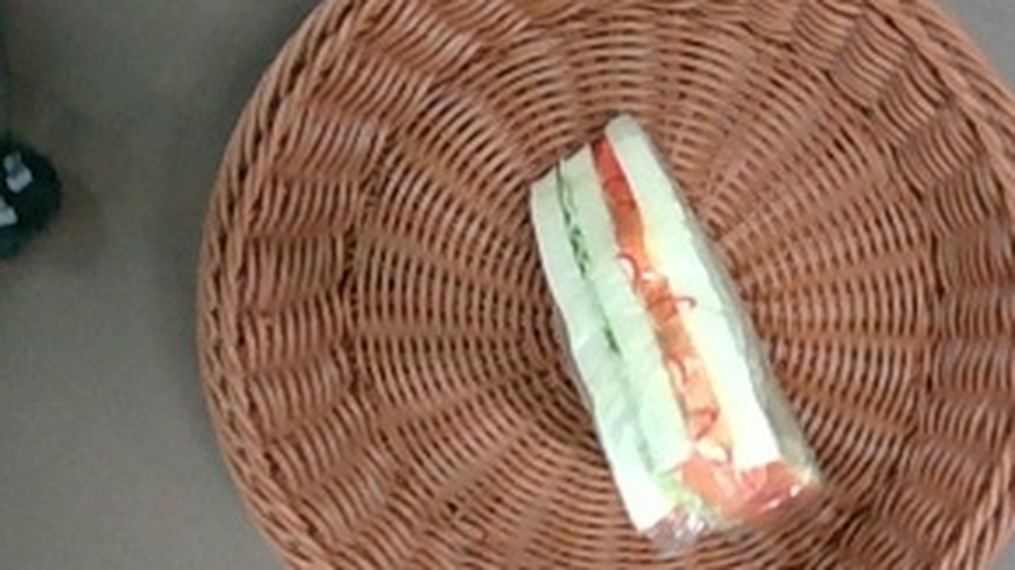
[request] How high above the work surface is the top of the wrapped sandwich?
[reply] 13.1 cm
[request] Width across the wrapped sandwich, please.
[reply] 5.3 cm
